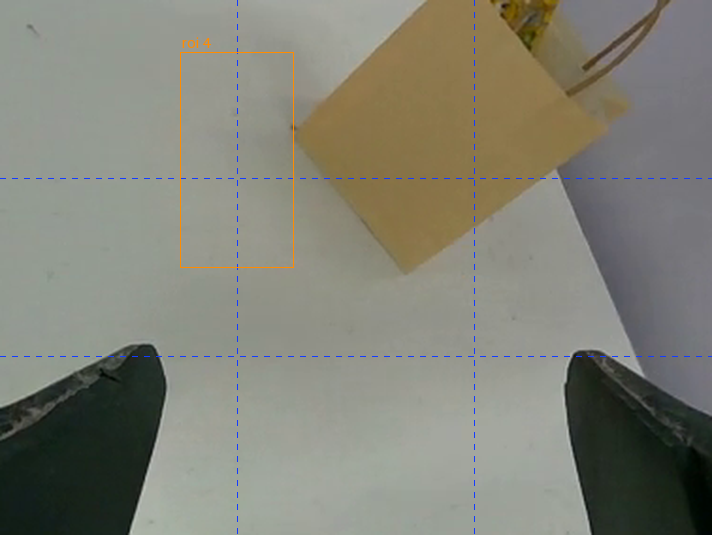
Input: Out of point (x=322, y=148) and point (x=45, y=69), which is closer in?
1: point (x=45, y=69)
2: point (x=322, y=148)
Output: 1
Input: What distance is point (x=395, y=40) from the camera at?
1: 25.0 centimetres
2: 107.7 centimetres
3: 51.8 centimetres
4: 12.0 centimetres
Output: 3
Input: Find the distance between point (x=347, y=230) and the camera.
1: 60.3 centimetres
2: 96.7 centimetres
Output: 1
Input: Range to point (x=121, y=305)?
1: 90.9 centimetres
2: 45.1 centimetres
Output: 2
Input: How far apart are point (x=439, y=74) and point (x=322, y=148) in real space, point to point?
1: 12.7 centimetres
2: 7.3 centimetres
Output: 1
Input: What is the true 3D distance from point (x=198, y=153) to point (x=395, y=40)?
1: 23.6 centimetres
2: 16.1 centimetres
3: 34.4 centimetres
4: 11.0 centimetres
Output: 2
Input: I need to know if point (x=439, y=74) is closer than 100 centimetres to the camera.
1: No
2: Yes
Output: 2
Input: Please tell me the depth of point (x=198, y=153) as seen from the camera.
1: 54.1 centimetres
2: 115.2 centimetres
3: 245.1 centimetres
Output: 1
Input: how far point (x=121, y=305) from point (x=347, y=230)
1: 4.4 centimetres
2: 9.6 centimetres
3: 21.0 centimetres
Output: 3
